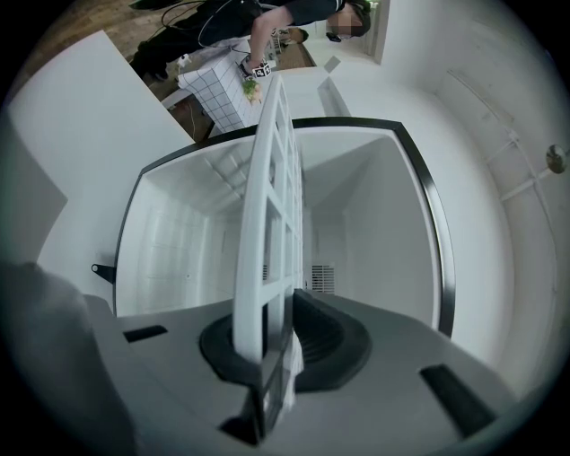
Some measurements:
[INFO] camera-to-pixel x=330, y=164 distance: 15.1 cm
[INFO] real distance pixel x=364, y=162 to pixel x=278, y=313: 18.2 cm
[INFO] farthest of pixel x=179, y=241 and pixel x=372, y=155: pixel x=179, y=241
